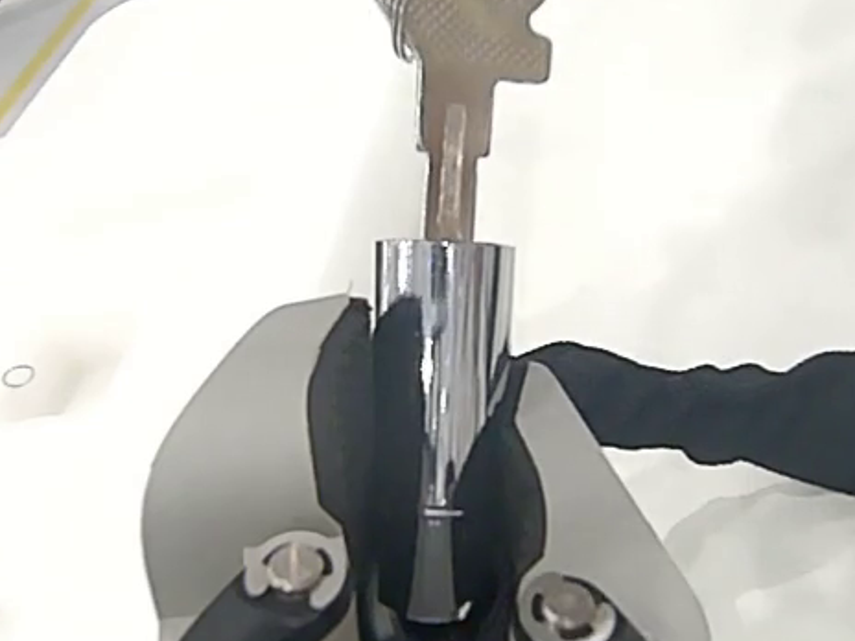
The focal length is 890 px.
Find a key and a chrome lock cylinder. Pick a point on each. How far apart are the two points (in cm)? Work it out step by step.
Key: pixel (467, 2), depth ≈ 10.9 cm
Chrome lock cylinder: pixel (450, 466), depth ≈ 11.1 cm
Difference across the image ≈ 5.8 cm
Depth difference = 11.1 − 10.9 = 0.2 cm
Straight-line distance = √(difference across the image² + depth difference²) = √(5.8² + 0.2²) = 5.8 cm
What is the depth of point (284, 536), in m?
0.083
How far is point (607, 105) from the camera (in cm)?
33.7
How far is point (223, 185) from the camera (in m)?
0.326
